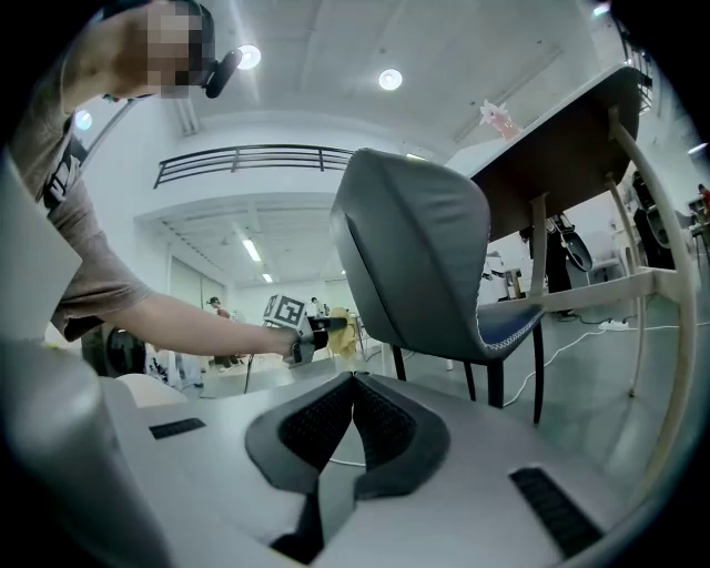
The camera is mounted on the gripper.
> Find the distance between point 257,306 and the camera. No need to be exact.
21 ft
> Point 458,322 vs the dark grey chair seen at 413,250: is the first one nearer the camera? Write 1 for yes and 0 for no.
1
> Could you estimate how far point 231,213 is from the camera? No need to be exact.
8 ft
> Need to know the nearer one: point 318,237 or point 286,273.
point 318,237
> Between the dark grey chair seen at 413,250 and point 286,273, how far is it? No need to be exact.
23 ft
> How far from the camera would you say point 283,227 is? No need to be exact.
12 ft
